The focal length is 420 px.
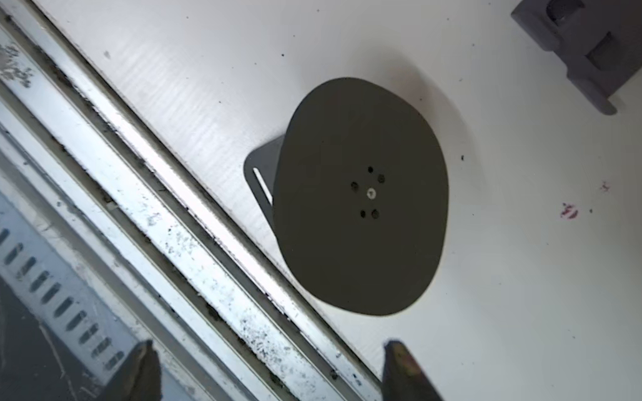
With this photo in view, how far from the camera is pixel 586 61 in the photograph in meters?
0.203

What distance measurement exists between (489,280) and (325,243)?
130mm

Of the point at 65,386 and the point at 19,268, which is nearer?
the point at 19,268

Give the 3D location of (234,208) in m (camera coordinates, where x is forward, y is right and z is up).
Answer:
(0.239, -0.050, -0.003)

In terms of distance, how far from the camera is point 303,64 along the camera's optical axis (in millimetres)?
219

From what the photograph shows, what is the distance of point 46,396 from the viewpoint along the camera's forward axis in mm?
265

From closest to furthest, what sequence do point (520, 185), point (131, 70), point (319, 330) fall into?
point (131, 70) → point (520, 185) → point (319, 330)

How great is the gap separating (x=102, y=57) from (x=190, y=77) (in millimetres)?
53

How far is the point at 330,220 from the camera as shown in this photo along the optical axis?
0.164 meters

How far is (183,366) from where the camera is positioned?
263mm

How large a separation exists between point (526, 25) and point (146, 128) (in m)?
0.199

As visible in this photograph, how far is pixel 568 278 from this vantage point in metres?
0.254

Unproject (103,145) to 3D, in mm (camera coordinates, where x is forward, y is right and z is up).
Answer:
(225, -124, 29)

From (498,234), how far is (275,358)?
143mm

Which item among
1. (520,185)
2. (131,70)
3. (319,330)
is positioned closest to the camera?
(131,70)

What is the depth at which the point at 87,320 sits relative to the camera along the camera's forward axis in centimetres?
25.2

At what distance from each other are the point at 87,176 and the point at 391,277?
18.0cm

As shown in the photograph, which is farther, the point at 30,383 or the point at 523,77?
the point at 30,383

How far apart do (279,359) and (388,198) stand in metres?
0.136

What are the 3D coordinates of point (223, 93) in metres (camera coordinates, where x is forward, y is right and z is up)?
(0.222, -0.054, 0.056)

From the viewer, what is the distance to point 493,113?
22.8 centimetres

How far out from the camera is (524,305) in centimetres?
25.8

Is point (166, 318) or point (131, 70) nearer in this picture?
point (131, 70)
